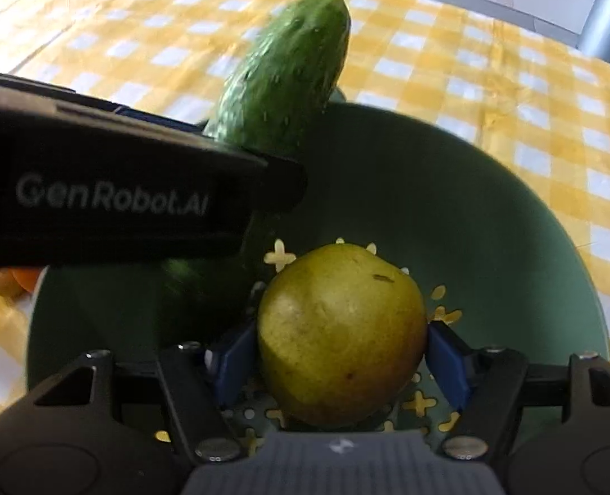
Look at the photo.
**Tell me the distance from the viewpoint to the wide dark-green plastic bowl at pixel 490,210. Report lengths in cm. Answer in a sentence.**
The z-distance from the camera to the wide dark-green plastic bowl at pixel 490,210 is 16.3 cm.

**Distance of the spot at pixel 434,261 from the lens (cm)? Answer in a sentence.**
The camera depth at the spot at pixel 434,261 is 19.4 cm.

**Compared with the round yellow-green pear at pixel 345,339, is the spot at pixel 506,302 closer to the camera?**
No.

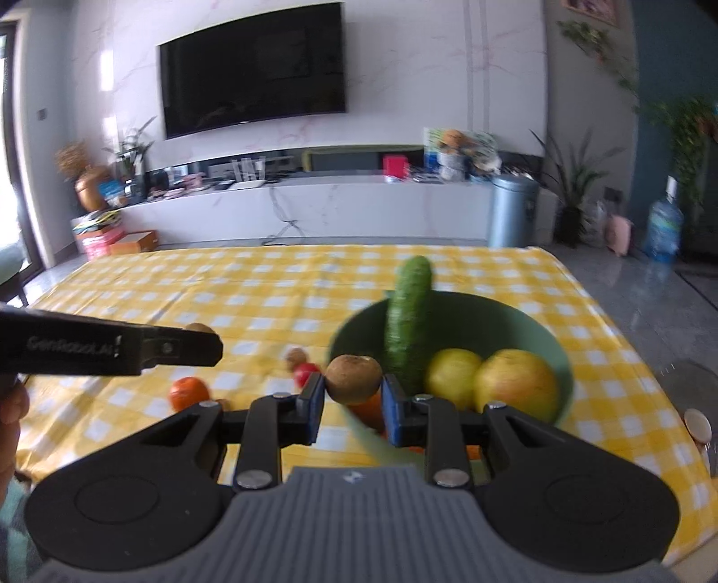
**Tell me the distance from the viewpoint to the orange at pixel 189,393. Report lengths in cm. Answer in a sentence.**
The z-distance from the camera to the orange at pixel 189,393 is 29.0 cm.

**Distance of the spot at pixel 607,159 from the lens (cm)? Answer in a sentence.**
The camera depth at the spot at pixel 607,159 is 162.0 cm.

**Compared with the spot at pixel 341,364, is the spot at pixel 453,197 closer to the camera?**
No.

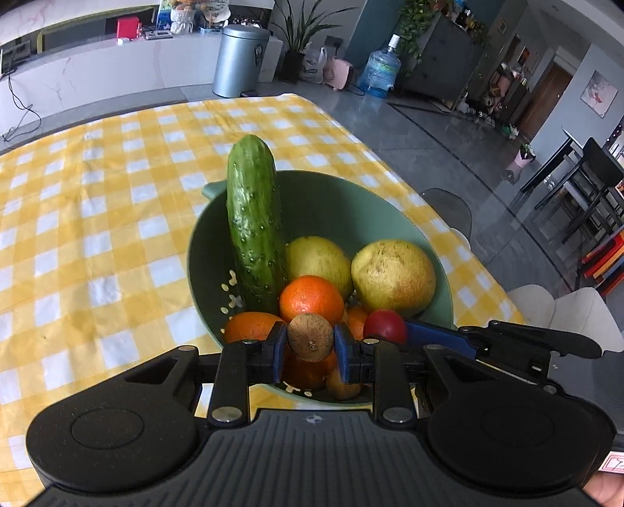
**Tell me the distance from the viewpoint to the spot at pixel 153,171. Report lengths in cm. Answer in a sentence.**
The z-distance from the camera to the spot at pixel 153,171 is 30.7 cm.

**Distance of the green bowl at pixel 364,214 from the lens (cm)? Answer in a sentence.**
The camera depth at the green bowl at pixel 364,214 is 27.5 cm.

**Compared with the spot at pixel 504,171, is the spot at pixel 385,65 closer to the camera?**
Yes.

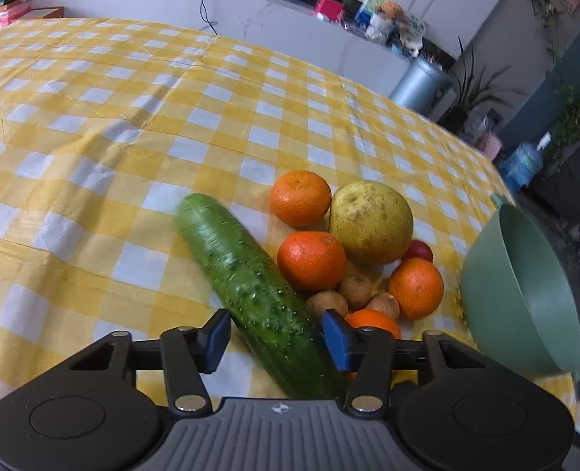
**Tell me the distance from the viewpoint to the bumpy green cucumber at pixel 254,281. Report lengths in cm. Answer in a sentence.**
The z-distance from the camera to the bumpy green cucumber at pixel 254,281 is 14.6 cm.

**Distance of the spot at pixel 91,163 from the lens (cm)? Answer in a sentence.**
The camera depth at the spot at pixel 91,163 is 19.1 cm.

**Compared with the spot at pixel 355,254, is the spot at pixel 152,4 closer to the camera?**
No.

